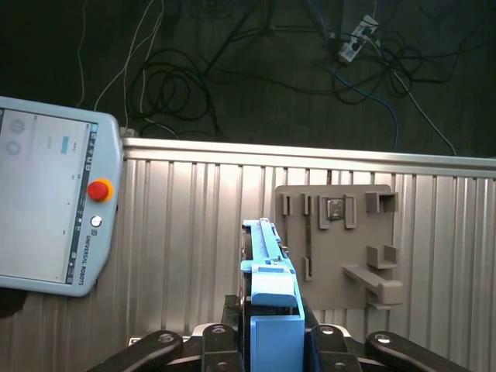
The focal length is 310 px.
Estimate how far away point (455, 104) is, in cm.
143.0
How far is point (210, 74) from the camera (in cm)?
136.1
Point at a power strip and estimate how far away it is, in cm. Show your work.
Position in the image: (367, 26)
Opposite edges: (341, 61), (373, 18)
Size in the image = √((373 − 341)² + (61 − 18)²) = 54 px
Physical size ≈ 24.8 cm
Distance from the camera = focal length × physical size ÷ size in the image = 310 × 24.8 ÷ 54 = 142.4 cm
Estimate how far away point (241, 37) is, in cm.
136.6
